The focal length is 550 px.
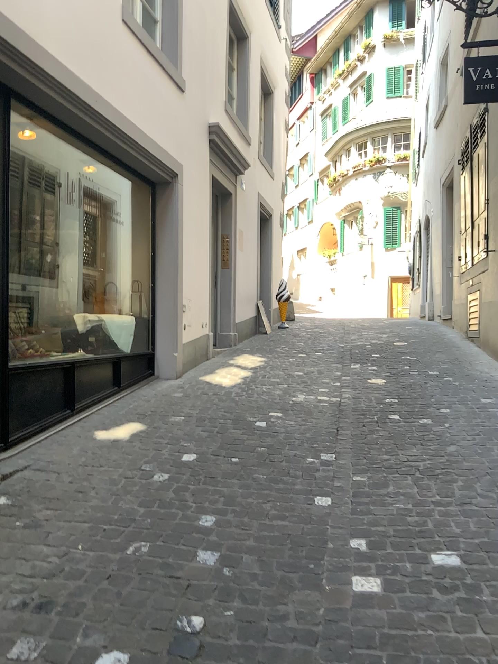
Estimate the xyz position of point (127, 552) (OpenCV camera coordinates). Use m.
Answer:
(-0.53, 0.96, 2.39)

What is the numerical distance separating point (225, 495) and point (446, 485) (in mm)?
1203

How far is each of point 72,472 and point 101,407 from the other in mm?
1427

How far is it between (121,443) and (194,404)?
1.11 metres

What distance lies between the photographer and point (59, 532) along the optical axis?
2555 millimetres

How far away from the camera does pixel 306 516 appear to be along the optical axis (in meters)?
2.76

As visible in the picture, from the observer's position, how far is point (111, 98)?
440 centimetres

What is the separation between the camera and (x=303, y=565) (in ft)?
7.63

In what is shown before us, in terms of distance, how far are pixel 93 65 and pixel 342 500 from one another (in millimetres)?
3508

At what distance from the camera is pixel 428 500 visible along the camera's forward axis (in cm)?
286

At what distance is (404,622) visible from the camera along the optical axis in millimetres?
1957

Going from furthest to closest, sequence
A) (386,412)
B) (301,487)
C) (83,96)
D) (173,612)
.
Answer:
(386,412)
(83,96)
(301,487)
(173,612)

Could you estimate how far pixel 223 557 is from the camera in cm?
238

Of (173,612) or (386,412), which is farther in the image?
(386,412)

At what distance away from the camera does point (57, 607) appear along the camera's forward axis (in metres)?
2.03

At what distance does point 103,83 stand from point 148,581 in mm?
3637

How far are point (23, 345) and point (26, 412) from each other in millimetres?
543

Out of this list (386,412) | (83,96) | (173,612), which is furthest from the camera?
(386,412)

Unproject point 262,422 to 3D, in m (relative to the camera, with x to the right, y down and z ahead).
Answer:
(0.09, 0.71, 4.27)

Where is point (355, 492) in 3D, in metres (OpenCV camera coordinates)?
(0.57, 0.88, 3.00)

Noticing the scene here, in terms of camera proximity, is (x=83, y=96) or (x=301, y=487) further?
(x=83, y=96)

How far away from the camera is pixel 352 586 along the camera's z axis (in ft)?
7.13
